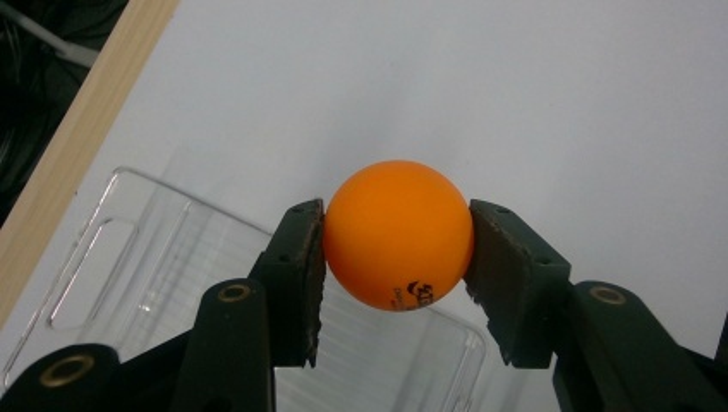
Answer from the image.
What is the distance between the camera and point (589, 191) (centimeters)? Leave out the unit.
24.8
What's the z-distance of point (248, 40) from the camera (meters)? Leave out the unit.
0.353
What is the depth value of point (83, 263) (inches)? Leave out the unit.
13.3
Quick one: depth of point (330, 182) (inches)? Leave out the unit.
11.7
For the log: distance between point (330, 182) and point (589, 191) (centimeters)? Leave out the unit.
18.5
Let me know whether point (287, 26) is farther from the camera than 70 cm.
No
